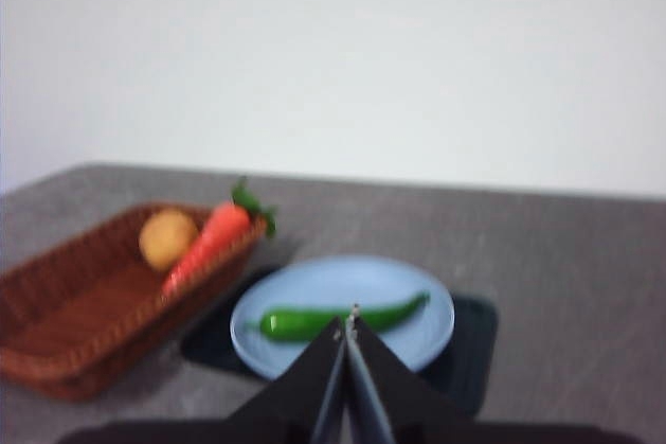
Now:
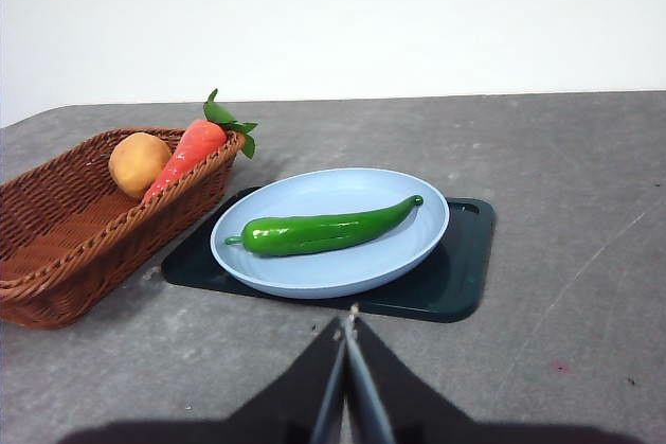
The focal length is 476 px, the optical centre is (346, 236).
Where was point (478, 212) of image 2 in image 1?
[481, 312]
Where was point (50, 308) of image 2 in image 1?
[78, 385]
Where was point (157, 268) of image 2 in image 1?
[176, 342]
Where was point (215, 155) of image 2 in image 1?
[239, 240]
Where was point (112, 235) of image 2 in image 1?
[142, 319]
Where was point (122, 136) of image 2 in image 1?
[152, 210]
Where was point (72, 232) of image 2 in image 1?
[100, 303]
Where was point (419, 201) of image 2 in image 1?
[427, 298]
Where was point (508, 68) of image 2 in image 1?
[514, 166]
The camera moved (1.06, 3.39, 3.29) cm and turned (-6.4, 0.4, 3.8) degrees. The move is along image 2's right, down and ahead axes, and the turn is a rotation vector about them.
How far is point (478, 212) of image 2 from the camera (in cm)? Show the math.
Same point in image 1: (481, 312)
Lens distortion: small
With the camera's turn undone = (481, 312) rotated by (6.4, -0.4, -3.8) degrees = (479, 249)
Parallax in y = 249 - 212 = 37 px
Pixels from centre = 249 - 236 = 13 px
Depth = (focal length * move down - pixels from centre * move ahead) / parallax = (476 * 3.39 - 13 * 3.29) / 37 = (1613.64 - 42.77) / 37 = 1570.87 / 37 = 42.5 cm
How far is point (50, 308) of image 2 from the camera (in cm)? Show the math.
Same point in image 1: (78, 385)
Lens distortion: small
With the camera's turn undone = (78, 385) rotated by (6.4, -0.4, -3.8) degrees = (90, 346)
Parallax in x = 90 - 50 = 40 px
Pixels from centre = 90 - 346 = -256 px
Depth = (focal length * move right - pixels from centre * move ahead) / parallax = (476 * 1.06 - (-256) * 3.29) / 40 = (504.56 - (-842.24)) / 40 = 1346.8 / 40 = 33.7 cm
